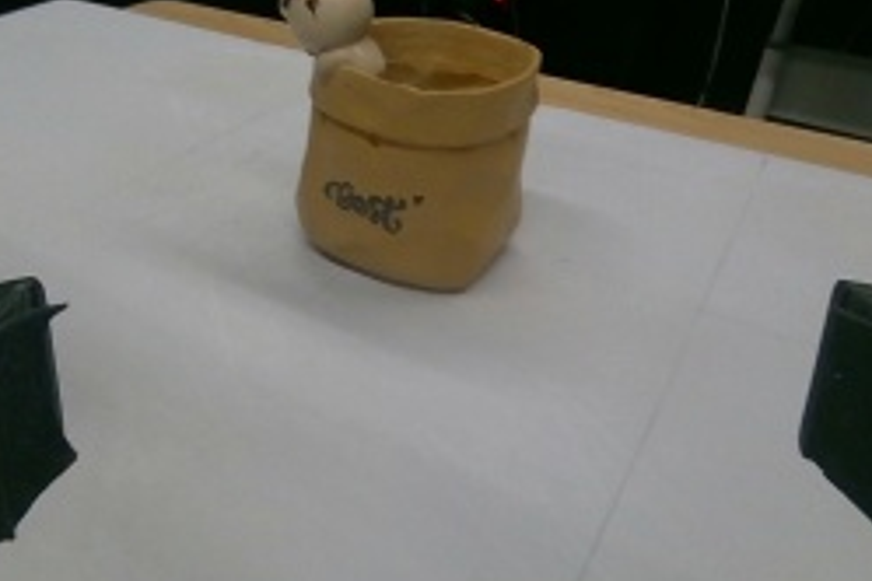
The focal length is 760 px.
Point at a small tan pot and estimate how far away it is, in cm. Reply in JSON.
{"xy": [411, 169], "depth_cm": 24.6}
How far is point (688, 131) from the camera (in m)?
0.440
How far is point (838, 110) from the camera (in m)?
1.523
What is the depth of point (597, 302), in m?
0.272
